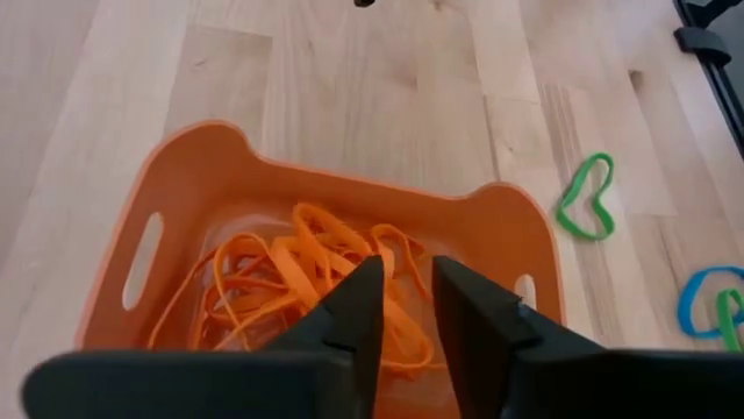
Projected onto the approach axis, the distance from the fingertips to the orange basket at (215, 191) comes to 2 in.
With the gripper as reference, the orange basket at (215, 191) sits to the left.
